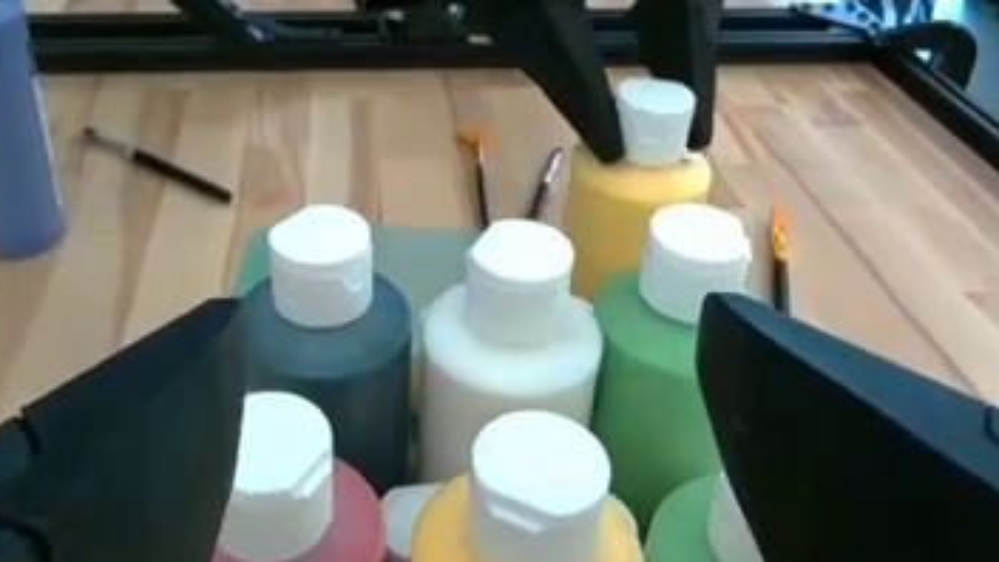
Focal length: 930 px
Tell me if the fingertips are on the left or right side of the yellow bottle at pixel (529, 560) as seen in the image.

left

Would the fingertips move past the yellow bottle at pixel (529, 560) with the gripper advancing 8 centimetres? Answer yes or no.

yes

